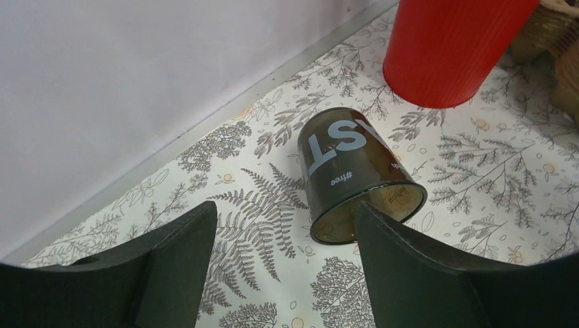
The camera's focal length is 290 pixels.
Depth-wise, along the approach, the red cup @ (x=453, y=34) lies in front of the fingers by 15 centimetres.
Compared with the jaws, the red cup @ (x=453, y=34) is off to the right.
